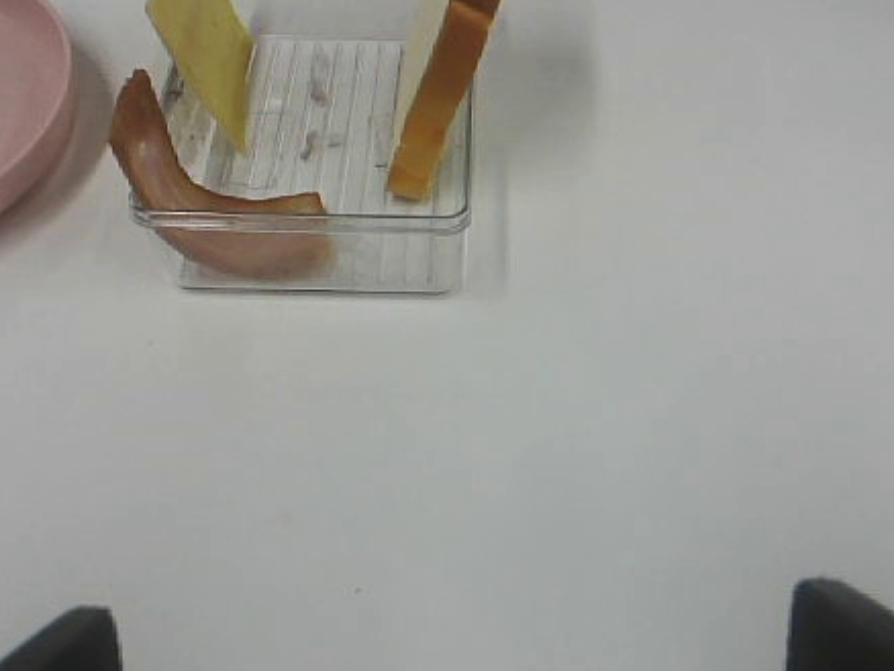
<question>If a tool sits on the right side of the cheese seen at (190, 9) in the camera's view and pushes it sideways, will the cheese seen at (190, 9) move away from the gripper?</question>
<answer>yes</answer>
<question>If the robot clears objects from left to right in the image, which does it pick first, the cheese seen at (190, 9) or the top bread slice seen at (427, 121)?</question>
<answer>the cheese</answer>
